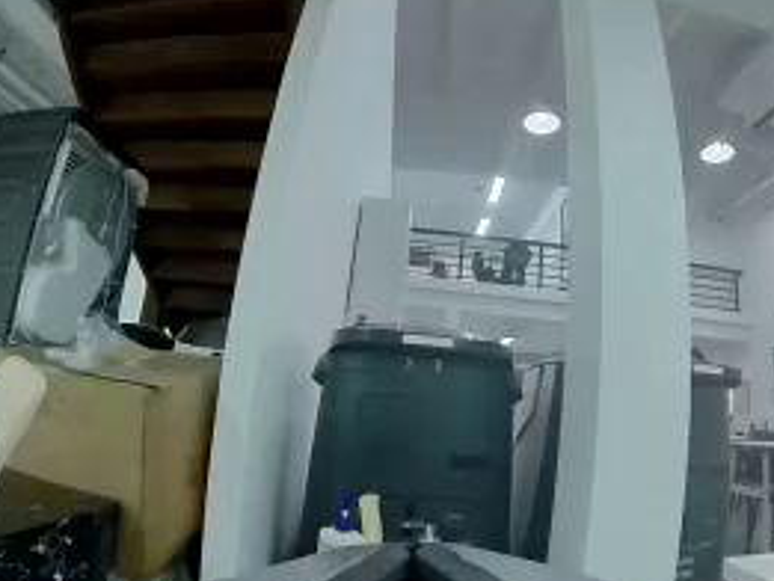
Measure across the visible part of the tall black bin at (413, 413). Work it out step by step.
True span ≈ 53.8 cm
Opposite edges: (315, 437), (510, 448)
Span in the image = √((510 - 315)² + (448 - 437)²) = 195 px
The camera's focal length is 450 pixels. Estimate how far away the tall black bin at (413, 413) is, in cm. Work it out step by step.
Distance = focal length × true span / span in the image = 450 × 53.8 / 195 = 124.2 cm
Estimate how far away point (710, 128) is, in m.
4.934
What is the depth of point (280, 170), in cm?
119.9
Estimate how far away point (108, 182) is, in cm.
158.8
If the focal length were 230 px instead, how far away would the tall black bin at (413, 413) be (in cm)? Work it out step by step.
Distance = focal length × true span / span in the image = 230 × 53.8 / 195 = 63.5 cm
